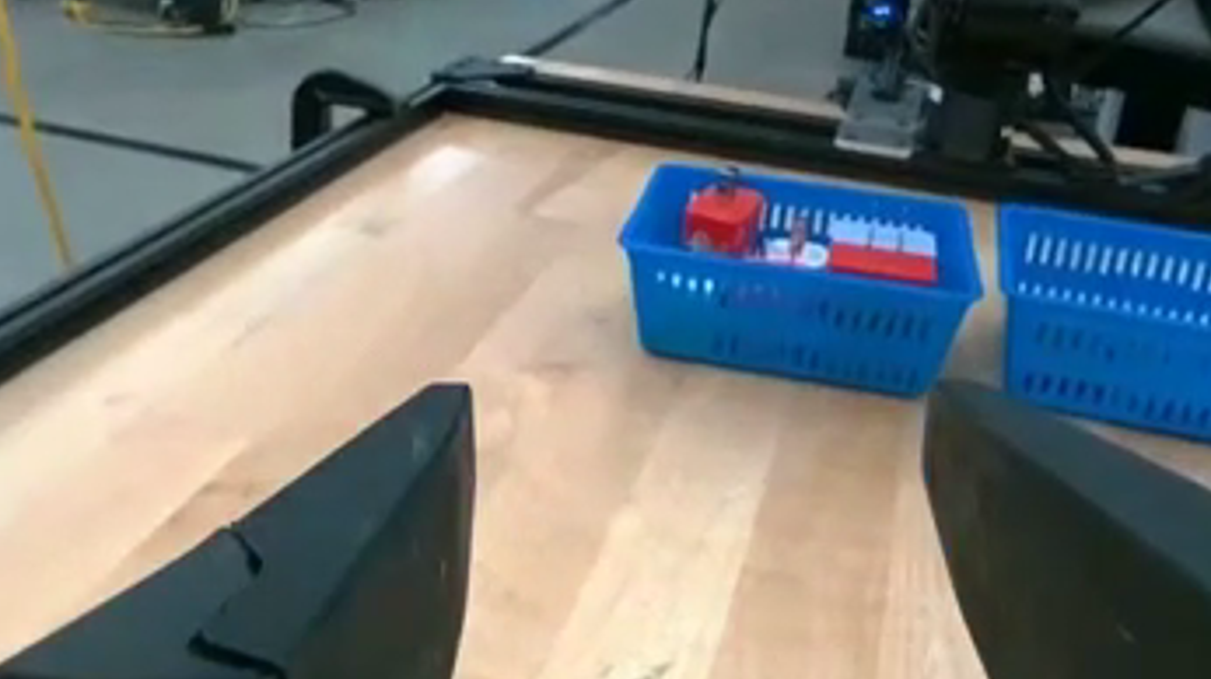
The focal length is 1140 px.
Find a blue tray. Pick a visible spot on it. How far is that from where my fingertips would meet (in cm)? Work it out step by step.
Where the fingertips would meet: at (696, 421), depth ≈ 11.0 cm
Blue tray: at (810, 327), depth ≈ 48.1 cm
Forward = object depth - fingertip depth = 48.1 - 11.0 = 37.1 cm
Right of the fingertips ≈ 8.3 cm
Down from the fingertips ≈ 2.5 cm
Distance = √(forward² + right² + down²) = √(37.1² + 8.3² + 2.5²) = 38.1 cm
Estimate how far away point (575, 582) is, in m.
0.365
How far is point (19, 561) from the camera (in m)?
0.356
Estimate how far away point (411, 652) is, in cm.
8.2
